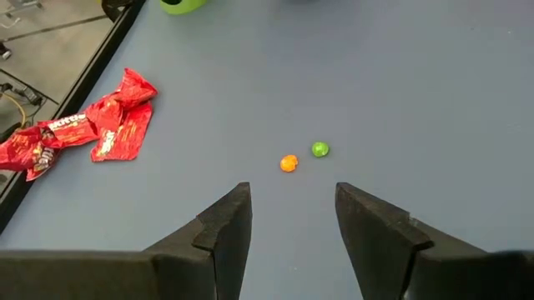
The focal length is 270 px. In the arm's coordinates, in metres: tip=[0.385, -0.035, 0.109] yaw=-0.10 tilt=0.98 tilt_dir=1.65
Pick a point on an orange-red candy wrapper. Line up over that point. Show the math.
Orange-red candy wrapper: at (21, 149)
Spot straight below the gripper: (325, 263)
Gap right in the image: about -0.347 m
Gap up in the image: about 0.145 m
Image right, in the arm's axes = (cos(yaw), sin(yaw)) = (cos(-0.10), sin(-0.10)) = (0.995, -0.100)
Image up, in the arm's axes = (-sin(yaw), cos(yaw)) = (0.100, 0.995)
Move = gap right * image right + gap up * image up = -0.347 * (0.995, -0.100) + 0.145 * (0.100, 0.995) = (-0.331, 0.179) m
Goal = tip + move = (0.385, -0.035) + (-0.331, 0.179) = (0.054, 0.144) m
Distance to move = sqrt((-0.331)^2 + 0.179^2) = 0.376 m
Lined up to begin with (within 0.02 m)? 0.376 >= 0.02, so no
